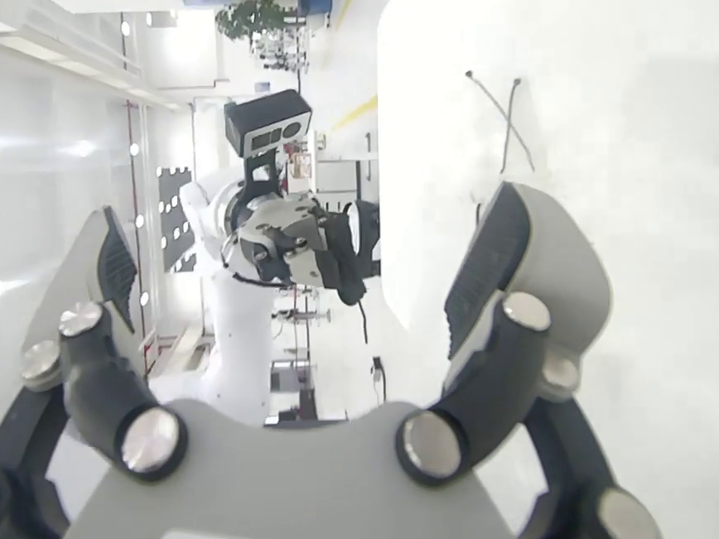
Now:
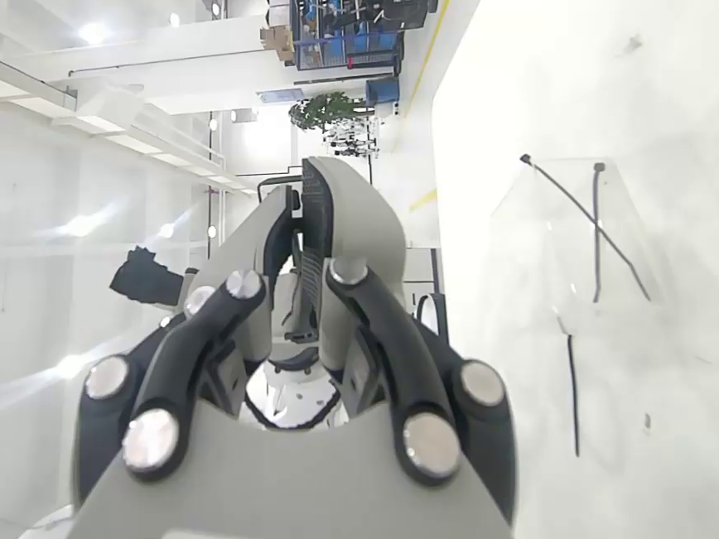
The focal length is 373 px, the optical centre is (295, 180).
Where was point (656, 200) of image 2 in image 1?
[553, 107]
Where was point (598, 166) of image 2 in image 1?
[516, 80]
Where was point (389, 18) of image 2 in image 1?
out of view
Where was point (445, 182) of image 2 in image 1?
[387, 96]
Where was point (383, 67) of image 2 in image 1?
out of view
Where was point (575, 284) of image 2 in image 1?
[490, 170]
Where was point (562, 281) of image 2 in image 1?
[480, 169]
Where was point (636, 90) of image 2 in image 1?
[554, 25]
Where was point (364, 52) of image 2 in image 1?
out of view
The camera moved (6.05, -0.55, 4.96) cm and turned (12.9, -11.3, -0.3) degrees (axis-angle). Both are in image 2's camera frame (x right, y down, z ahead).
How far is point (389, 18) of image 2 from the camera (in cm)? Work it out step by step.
Match in image 1: out of view, so can't triangulate
Depth ≈ 385.1 cm
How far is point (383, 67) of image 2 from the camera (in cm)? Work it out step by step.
Match in image 1: out of view, so can't triangulate
Depth ≈ 580.1 cm
